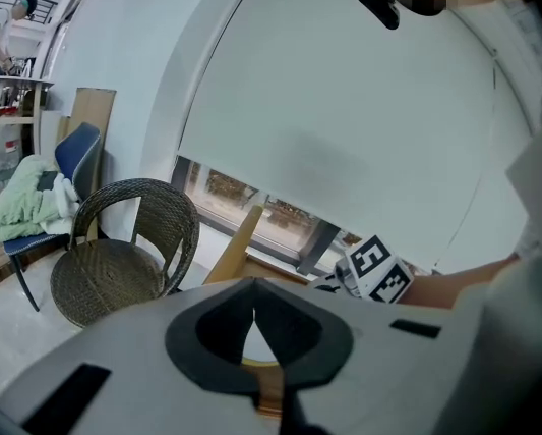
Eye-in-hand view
**Question:** What's the distance to the point at (279, 175) from the camera position, in cm?
**Answer:** 66.6 cm

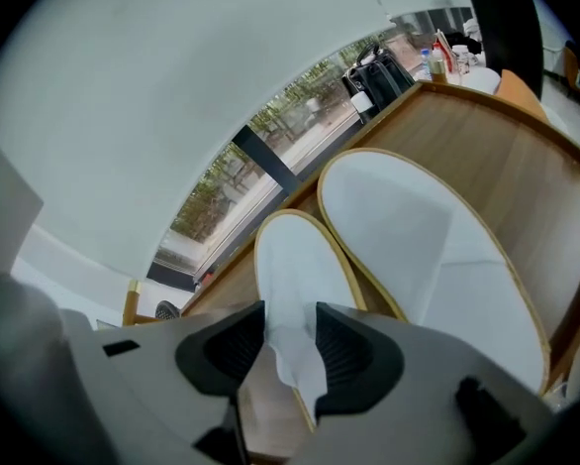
**Question:** What's the distance to the point at (243, 174) from the camera position, in cm?
**Answer:** 76.1 cm

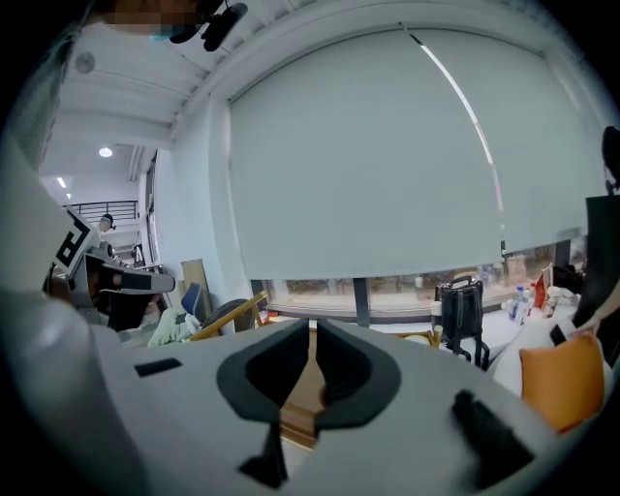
**Question:** What's the distance to the point at (195, 332) from the camera position, in cm?
**Answer:** 80.0 cm

